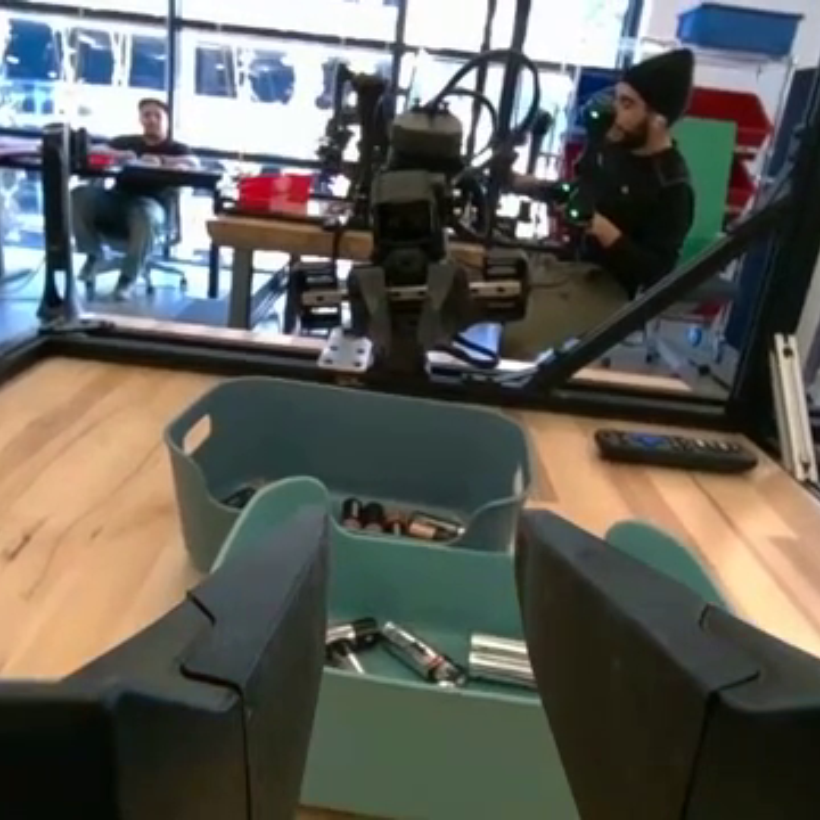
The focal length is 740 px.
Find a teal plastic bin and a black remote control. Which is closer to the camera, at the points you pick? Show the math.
Teal plastic bin: at (433, 752), depth ≈ 25.7 cm
Black remote control: at (641, 447), depth ≈ 60.6 cm
Depths: 25.7 < 60.6
Answer: teal plastic bin
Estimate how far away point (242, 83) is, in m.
3.326
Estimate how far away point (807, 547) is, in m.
0.502
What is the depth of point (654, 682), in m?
0.066
